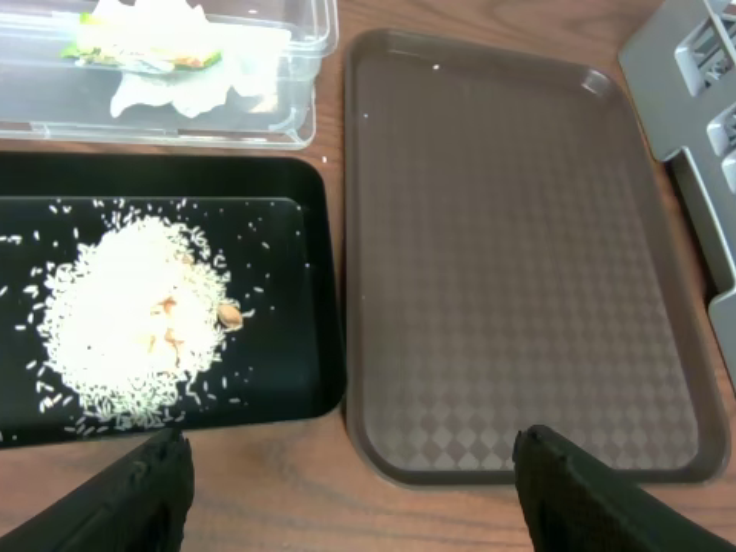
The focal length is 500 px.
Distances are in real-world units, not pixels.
<question>how far the spot at pixel 207,95 from the spot at pixel 368,169</question>
<answer>13.9 centimeters</answer>
<question>how far the spot at pixel 423,184 from the spot at pixel 523,272</question>
<answer>11.1 centimeters</answer>
<question>how far the spot at pixel 259,450 from the spot at pixel 169,105</question>
<answer>25.7 centimeters</answer>
<question>How far off is the spot at pixel 259,450 from whoever took this picture?</question>
<answer>31.4 centimeters</answer>
<question>Distance to the spot at pixel 368,169 exceeds distance to the spot at pixel 66,174 by how much?</question>
<answer>8.8 centimeters</answer>
